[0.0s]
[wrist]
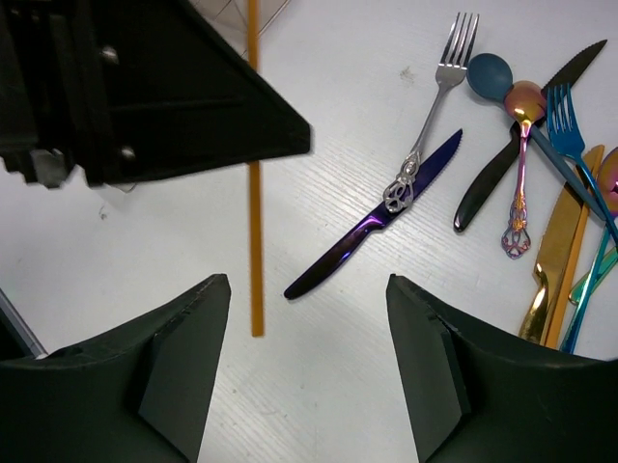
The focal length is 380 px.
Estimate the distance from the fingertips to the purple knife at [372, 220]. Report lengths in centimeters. 19.0
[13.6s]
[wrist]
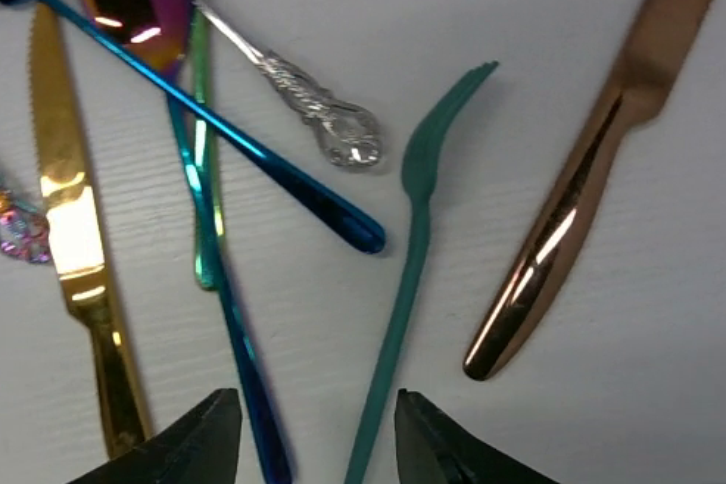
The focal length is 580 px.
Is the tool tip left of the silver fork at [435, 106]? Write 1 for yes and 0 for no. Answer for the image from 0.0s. 1
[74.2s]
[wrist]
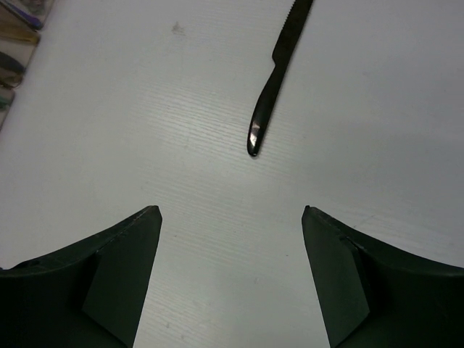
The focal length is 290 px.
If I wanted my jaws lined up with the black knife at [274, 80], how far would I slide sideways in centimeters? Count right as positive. 4.2
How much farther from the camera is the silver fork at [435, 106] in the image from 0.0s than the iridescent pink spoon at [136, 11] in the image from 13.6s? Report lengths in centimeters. 15.4
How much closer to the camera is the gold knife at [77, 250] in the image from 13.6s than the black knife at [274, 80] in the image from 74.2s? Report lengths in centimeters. 6.4
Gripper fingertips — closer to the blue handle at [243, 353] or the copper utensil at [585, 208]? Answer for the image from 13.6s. blue handle
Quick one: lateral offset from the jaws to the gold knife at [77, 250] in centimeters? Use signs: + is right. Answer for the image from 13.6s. -8.7
